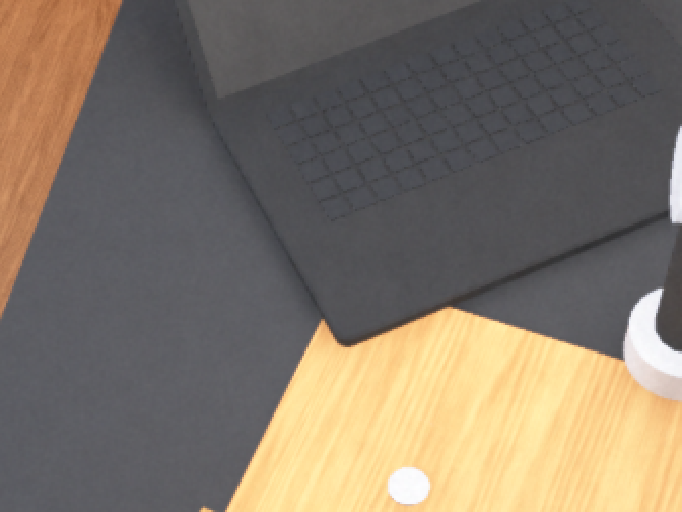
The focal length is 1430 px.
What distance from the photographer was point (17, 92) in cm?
226.0

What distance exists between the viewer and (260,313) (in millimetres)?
959

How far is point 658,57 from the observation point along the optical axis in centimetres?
106.7

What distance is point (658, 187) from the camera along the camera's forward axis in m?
0.994

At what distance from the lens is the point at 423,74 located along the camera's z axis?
1066mm

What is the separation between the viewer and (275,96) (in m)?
1.058

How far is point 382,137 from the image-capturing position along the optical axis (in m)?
1.029

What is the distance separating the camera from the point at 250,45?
3.427 feet

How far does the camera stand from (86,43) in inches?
91.34
